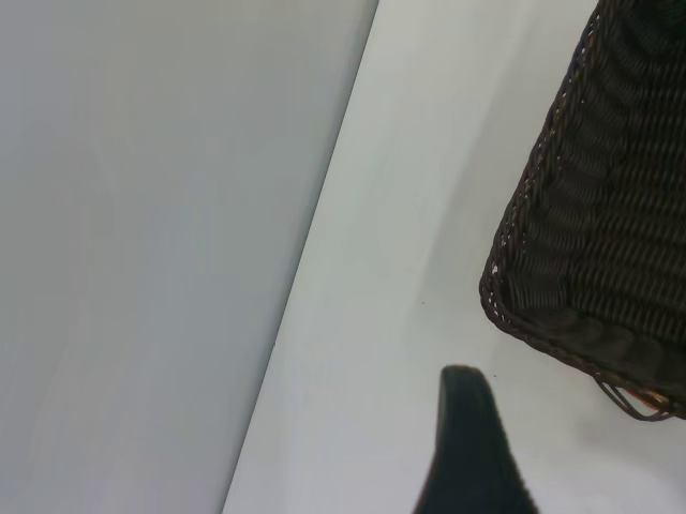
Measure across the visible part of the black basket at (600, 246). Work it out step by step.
True size ≈ 24.1 cm
Edge pixels: (582, 33), (582, 371)
Size in the image = 371 − 33 = 338 px
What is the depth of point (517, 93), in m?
0.637
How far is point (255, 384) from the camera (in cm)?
80.9
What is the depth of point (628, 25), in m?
0.481
